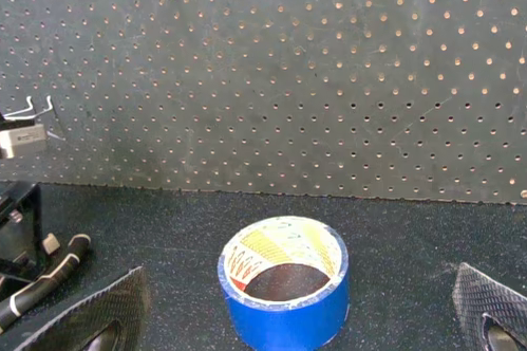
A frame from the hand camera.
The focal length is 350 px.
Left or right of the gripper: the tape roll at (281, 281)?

The answer is left.

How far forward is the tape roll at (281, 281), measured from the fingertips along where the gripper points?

That'd be 13 centimetres.

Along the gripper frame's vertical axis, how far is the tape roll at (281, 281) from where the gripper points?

You'd move 15 centimetres down.

